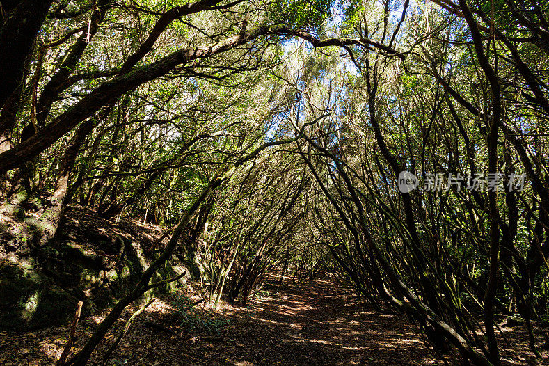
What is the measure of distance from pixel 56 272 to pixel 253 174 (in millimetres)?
3784

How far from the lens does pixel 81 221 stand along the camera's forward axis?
4.93 meters

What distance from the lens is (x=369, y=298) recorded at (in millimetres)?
4736

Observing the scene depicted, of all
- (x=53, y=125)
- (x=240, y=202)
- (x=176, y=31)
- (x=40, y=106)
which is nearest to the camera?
(x=53, y=125)

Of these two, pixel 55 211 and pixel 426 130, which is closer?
pixel 426 130

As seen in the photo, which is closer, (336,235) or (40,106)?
(40,106)

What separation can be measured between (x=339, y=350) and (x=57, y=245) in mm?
4641

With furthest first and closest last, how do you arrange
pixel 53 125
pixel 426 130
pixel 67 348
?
pixel 426 130 > pixel 53 125 > pixel 67 348

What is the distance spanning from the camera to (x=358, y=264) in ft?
23.7

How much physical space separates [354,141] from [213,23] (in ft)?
19.9

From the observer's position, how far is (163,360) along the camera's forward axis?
10.5ft

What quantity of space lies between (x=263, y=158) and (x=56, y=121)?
3807mm

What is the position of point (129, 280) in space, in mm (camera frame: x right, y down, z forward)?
(-2591, 1740, 4651)

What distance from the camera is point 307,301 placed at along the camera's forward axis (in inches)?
358

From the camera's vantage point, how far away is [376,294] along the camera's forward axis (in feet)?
22.8

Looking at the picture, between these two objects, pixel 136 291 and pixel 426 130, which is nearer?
pixel 136 291

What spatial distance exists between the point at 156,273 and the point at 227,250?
2627 millimetres

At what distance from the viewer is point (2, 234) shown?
331cm

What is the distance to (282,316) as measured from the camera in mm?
6457

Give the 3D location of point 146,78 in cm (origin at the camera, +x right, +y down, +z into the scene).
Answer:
(-132, -108, 267)

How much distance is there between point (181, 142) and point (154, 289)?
3.05 meters

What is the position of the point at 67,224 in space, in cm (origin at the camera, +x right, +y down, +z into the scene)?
(-362, 73, 453)

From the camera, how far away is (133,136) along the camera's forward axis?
17.2 feet
